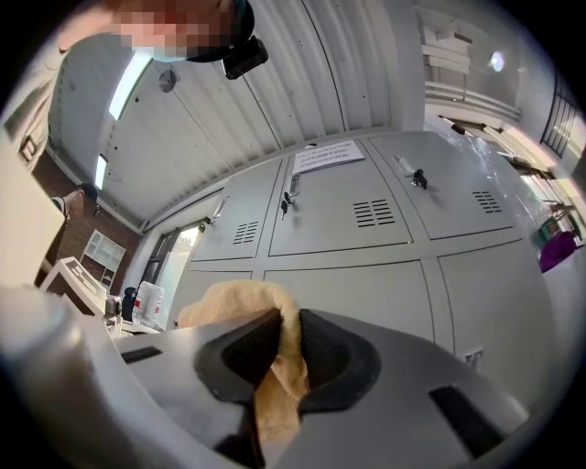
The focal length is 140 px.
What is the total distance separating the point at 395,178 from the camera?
0.258 metres

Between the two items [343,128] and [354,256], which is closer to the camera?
[354,256]

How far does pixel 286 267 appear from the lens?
242mm

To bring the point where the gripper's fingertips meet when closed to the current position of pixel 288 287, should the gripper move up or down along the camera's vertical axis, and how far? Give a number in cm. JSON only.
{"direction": "down", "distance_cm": 2.7}

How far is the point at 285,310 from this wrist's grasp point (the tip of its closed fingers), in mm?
8

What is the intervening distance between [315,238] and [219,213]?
36.8 cm

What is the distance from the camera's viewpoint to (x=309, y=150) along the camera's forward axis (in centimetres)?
46.0

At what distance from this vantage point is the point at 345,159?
350 millimetres

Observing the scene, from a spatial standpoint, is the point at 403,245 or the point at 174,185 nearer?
the point at 403,245

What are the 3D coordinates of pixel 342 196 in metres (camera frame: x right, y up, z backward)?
(0.109, 0.091, -0.284)

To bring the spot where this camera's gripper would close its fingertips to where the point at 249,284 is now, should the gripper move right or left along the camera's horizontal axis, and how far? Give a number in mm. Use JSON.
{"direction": "left", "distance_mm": 30}

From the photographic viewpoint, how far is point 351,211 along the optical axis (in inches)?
10.07

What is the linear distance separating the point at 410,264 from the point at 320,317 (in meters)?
0.172

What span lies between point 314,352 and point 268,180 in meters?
0.459

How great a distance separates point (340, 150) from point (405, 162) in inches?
7.94

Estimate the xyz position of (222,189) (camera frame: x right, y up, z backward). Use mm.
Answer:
(-938, 654, -1668)

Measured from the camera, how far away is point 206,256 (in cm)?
35.0

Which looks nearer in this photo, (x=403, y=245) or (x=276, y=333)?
(x=276, y=333)

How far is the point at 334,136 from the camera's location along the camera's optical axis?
3.844ft

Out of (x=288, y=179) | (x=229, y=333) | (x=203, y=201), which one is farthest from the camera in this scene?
(x=203, y=201)

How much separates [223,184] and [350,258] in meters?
1.868

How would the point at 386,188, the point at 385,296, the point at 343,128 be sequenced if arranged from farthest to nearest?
the point at 343,128 → the point at 386,188 → the point at 385,296

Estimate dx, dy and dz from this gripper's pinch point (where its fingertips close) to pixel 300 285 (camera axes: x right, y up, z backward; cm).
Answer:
(2.0, -2.2, -10.8)

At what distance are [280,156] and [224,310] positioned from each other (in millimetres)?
1505

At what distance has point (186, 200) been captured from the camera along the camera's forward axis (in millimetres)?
1882

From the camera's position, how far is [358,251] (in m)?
0.209

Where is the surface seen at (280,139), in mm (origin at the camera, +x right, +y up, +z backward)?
(-131, 1073, -1316)
